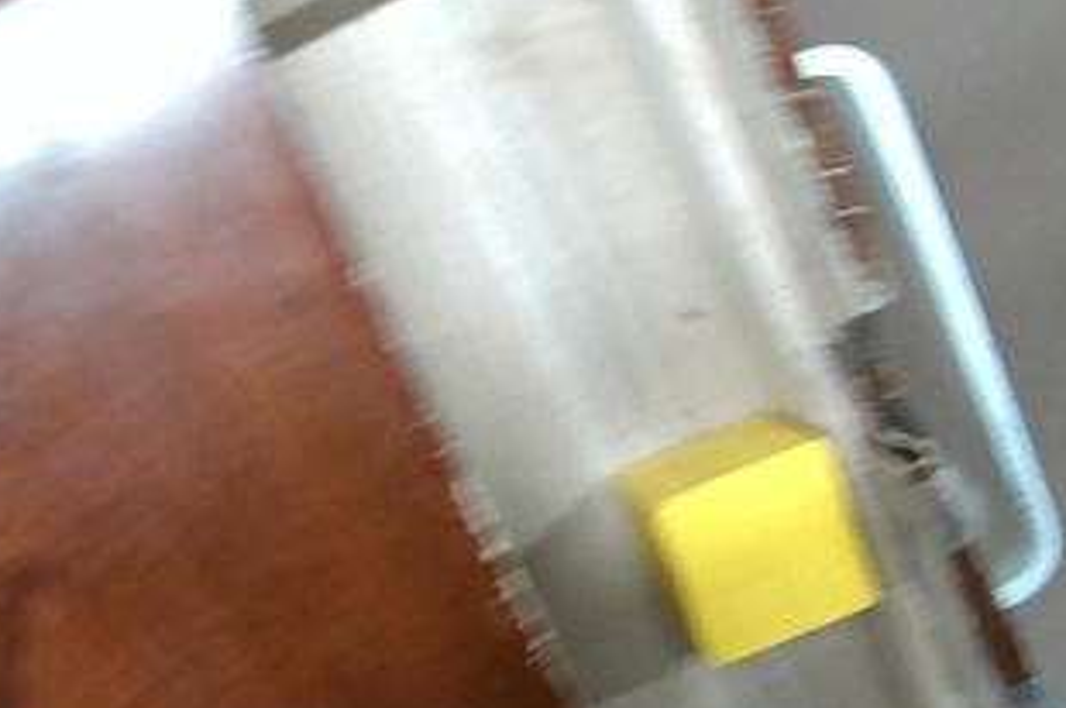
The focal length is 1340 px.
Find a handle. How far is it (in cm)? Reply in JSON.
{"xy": [868, 91], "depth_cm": 35.8}
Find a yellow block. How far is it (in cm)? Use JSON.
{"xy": [747, 510], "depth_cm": 35.3}
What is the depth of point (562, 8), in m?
0.37
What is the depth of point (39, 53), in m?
0.28
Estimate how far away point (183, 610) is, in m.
0.31
